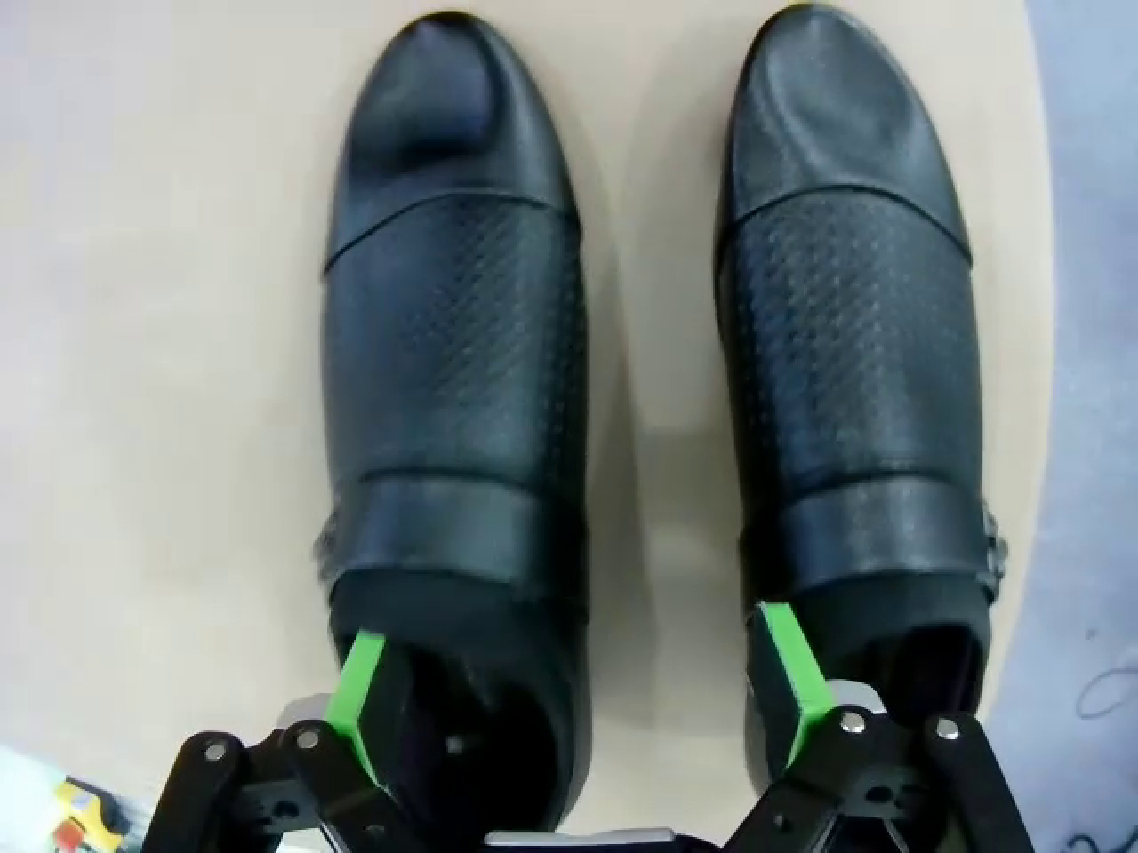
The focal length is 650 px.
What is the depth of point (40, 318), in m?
0.239
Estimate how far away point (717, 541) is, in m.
0.234
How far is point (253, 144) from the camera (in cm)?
20.8
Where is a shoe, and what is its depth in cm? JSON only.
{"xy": [456, 374], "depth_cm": 16.2}
